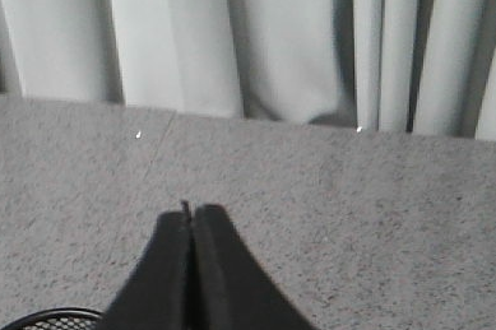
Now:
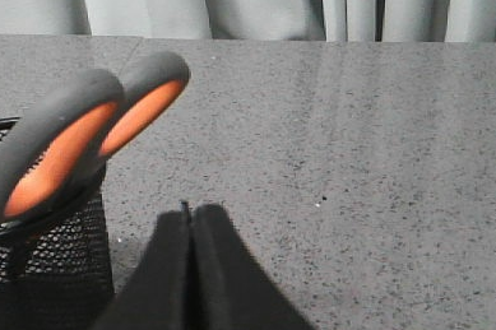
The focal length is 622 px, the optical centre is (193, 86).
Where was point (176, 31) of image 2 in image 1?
[209, 107]
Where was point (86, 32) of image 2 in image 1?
[119, 101]
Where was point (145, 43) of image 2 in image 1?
[178, 121]
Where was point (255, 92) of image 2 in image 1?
[286, 196]
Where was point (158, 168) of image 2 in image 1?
hidden
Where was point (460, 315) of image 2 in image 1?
out of view
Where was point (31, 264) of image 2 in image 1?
out of view
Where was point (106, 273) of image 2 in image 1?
out of view
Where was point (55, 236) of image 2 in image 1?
out of view
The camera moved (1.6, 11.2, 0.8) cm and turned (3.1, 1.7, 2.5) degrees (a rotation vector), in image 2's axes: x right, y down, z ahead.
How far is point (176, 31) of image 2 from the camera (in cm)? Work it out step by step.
Match in image 1: (209, 107)
Lens distortion: small
Without the rotation = (209, 107) rotated by (-3.1, -1.7, -2.5) degrees = (192, 140)
Disparity in y = 140 − 31 = 109 px
Pixels from centre = 140 − 86 = 54 px
Depth = (focal length × move down − pixels from centre × move ahead) / disparity = (622 × 11.2 − 54 × 0.8) / 109 = (6966.4 − 43.2) / 109 = 6923.2 / 109 = 63.5 cm
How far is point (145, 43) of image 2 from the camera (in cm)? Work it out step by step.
Match in image 1: (178, 121)
Lens distortion: small
Without the rotation = (178, 121) rotated by (-3.1, -1.7, -2.5) degrees = (162, 156)
Disparity in y = 156 − 43 = 113 px
Pixels from centre = 156 − 86 = 70 px
Depth = (focal length × move down − pixels from centre × move ahead) / disparity = (622 × 11.2 − 70 × 0.8) / 113 = (6966.4 − 56) / 113 = 6910.4 / 113 = 61.2 cm
